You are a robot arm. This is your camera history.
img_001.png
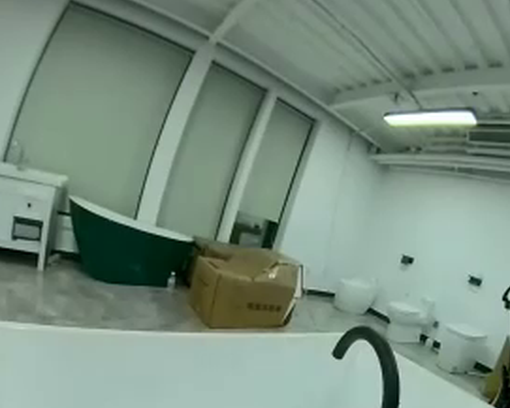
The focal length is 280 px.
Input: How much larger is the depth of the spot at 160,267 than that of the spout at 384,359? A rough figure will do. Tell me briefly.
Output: Around 269 cm deeper.
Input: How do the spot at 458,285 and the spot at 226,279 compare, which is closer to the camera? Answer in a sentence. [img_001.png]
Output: I'd say the spot at 226,279.
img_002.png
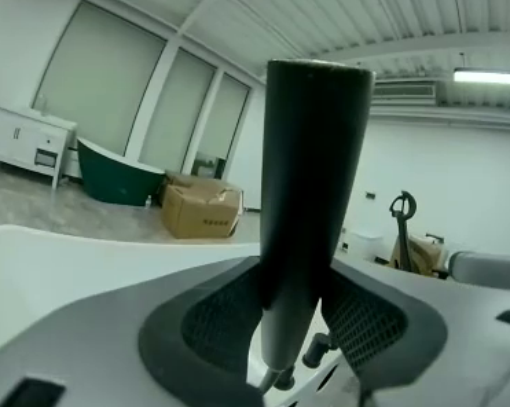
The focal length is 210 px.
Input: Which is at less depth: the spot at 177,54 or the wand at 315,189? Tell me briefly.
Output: The wand at 315,189.
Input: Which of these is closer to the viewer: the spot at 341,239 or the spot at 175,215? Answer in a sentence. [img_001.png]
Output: It looks like the spot at 175,215 is nearer.
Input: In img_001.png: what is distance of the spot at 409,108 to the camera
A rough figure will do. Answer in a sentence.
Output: I'd say 331 cm.
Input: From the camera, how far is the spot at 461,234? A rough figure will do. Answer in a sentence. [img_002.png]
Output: Its depth is about 227 cm.
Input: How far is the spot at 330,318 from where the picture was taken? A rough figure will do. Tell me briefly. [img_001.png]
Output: 327 cm, roughly.
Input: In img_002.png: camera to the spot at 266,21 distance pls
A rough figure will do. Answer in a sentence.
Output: I'd estimate 193 cm.
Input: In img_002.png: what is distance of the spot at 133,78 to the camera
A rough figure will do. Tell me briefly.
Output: Approximately 272 cm.
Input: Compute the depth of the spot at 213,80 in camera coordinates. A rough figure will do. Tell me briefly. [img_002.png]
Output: Depth: 341 cm.
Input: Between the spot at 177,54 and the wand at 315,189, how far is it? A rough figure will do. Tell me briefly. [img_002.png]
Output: Around 402 cm, point to point.
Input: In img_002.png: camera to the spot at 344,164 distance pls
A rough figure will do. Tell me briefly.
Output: About 6 cm.
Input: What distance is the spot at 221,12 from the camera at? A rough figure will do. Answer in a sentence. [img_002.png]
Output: The camera is 215 cm from the spot at 221,12.
